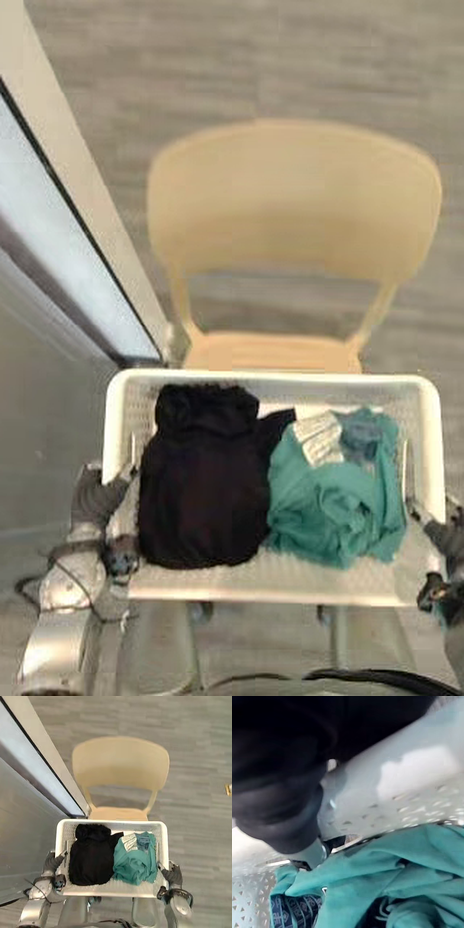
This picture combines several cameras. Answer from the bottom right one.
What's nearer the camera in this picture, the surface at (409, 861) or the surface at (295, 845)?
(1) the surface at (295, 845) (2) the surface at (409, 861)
(1)
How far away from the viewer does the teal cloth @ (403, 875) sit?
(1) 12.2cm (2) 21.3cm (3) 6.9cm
(1)
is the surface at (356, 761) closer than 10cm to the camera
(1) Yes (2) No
(1)
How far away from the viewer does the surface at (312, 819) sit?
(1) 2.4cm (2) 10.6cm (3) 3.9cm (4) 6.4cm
(4)
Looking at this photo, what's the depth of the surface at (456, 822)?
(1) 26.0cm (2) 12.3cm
(2)
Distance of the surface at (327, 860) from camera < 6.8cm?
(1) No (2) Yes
(1)
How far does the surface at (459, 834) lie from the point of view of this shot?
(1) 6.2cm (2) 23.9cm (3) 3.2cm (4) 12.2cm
(4)
